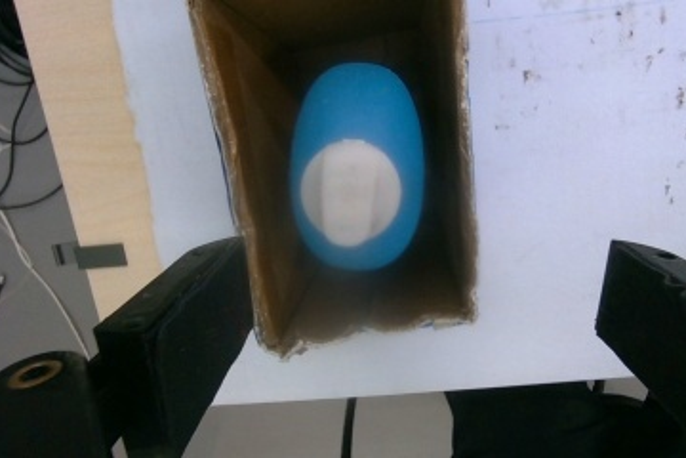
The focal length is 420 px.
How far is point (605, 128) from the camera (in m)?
0.314
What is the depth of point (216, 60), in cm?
15.8
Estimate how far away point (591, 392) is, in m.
0.500
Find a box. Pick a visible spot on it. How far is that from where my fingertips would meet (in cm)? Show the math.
Where the fingertips would meet: at (416, 256), depth: about 11.4 cm
Box: at (269, 42), depth: about 23.5 cm
Forward = object depth - fingertip depth = 23.5 - 11.4 = 12.1 cm
Right of the fingertips: about -7.3 cm
Down from the fingertips: about -11.4 cm
Total distance = sqrt(forward^2 + right^2 + down^2) = sqrt(12.1^2 + (-7.3)^2 + (-11.4)^2) = 18.2 cm
